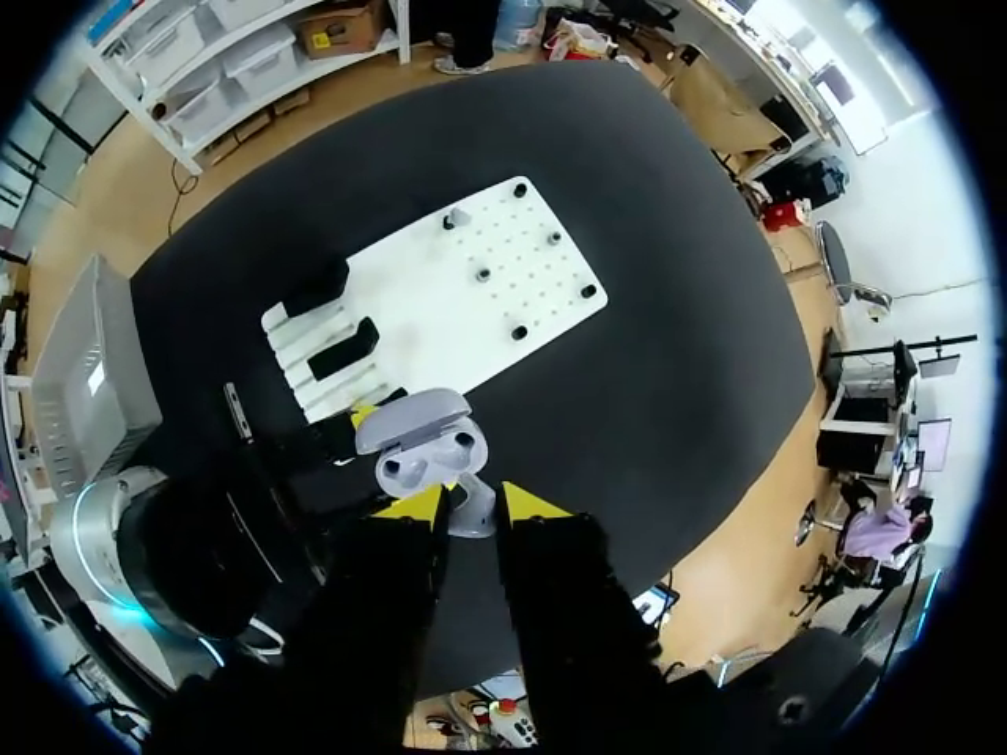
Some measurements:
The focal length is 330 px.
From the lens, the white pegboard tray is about 285 mm away.
